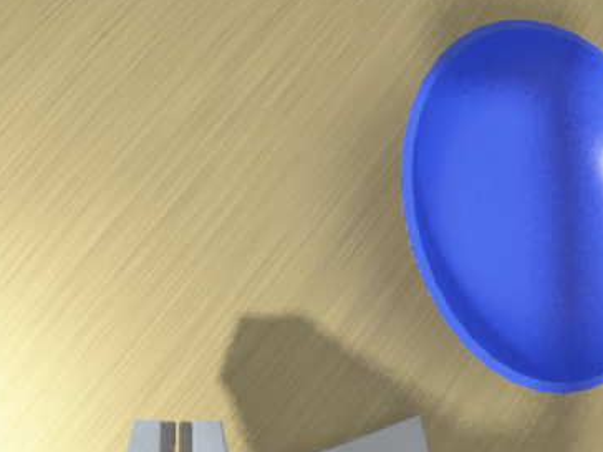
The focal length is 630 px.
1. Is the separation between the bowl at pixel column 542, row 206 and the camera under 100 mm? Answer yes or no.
no
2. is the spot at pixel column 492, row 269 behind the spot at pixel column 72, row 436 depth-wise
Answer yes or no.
yes
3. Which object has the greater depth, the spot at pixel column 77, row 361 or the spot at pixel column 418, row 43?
the spot at pixel column 418, row 43
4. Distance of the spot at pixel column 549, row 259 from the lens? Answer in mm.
202 mm
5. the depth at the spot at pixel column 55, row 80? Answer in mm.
169 mm
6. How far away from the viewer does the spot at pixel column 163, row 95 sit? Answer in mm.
177 mm
